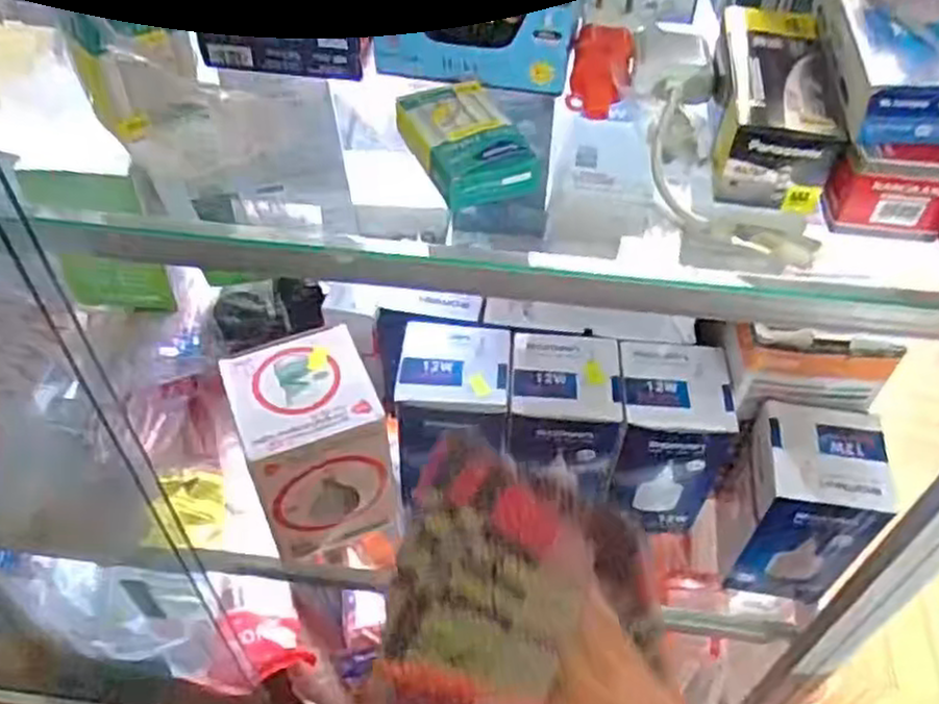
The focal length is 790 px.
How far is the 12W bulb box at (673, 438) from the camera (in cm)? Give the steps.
Edges: (682, 344), (670, 533)
Real size ≈ 15.8 cm
Size in the image = √((682 − 670)² + (533 − 344)²) = 189 px
Depth = focal length × real size / size in the image = 790 × 15.8 / 189 = 66.0 cm
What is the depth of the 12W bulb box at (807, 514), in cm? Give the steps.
Edges: (806, 404), (806, 604)
Real size ≈ 15.8 cm
Size in the image = 604 − 404 = 200 px
Depth = focal length × real size / size in the image = 790 × 15.8 / 200 = 62.4 cm
